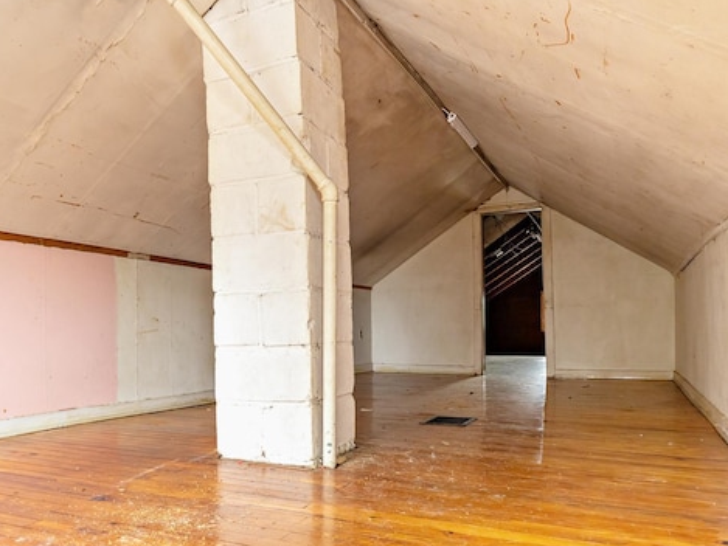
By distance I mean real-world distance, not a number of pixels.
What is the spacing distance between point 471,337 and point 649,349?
212 centimetres

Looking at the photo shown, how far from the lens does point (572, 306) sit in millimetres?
7433

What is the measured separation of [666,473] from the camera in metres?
2.59

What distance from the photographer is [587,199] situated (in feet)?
18.3

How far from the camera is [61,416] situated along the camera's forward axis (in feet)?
12.5

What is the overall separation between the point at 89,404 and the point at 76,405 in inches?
4.1

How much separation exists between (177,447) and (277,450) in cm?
76

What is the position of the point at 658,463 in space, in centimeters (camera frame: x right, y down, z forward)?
(141, 91, 278)

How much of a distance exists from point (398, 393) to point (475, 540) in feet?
12.9

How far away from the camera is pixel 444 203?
718 centimetres

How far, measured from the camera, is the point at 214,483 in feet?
7.84

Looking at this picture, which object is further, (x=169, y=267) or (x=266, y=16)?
(x=169, y=267)

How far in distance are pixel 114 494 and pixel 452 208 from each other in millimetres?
5956

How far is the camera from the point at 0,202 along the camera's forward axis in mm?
3324

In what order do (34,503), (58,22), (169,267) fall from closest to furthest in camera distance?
(34,503) < (58,22) < (169,267)

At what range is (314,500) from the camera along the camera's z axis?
2149mm

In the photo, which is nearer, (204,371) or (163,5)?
(163,5)

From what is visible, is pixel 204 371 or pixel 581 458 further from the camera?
pixel 204 371

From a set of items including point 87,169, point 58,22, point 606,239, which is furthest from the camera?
point 606,239

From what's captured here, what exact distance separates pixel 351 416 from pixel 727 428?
2.13 metres

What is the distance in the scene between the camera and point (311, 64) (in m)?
2.89

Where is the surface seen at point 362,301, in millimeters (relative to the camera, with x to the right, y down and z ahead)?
(-32, 417, 8158)

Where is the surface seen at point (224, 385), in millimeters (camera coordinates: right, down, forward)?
(-716, 577, 2864)
